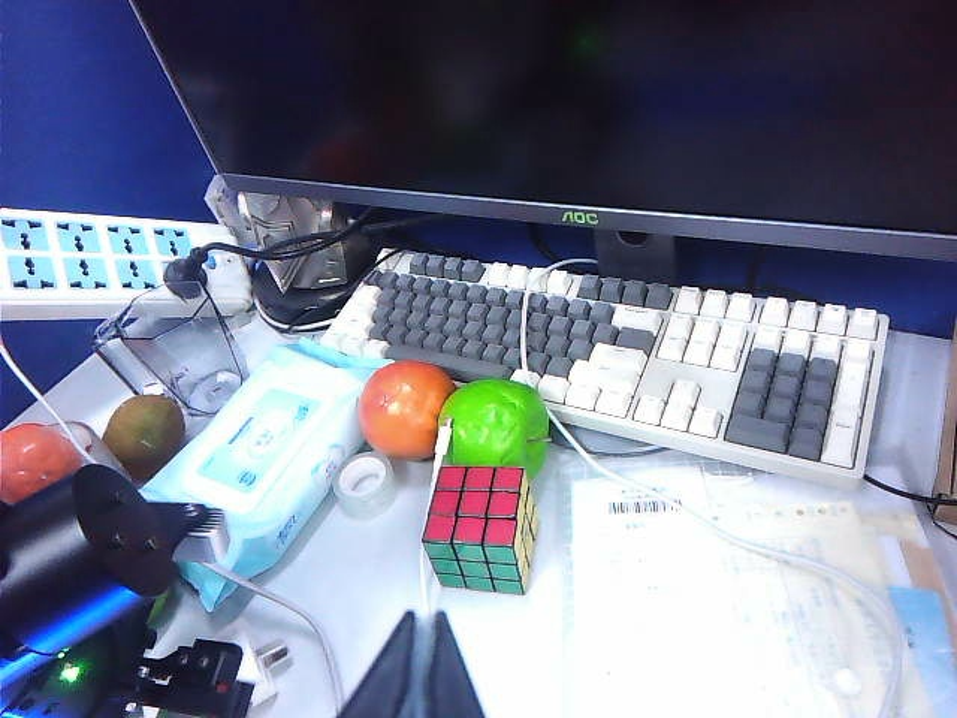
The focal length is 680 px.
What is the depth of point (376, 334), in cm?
60.4
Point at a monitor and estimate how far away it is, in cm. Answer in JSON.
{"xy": [769, 123], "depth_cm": 33.9}
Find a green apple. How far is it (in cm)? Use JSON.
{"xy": [500, 419], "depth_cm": 45.5}
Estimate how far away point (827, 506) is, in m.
0.433
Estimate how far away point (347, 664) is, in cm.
43.1
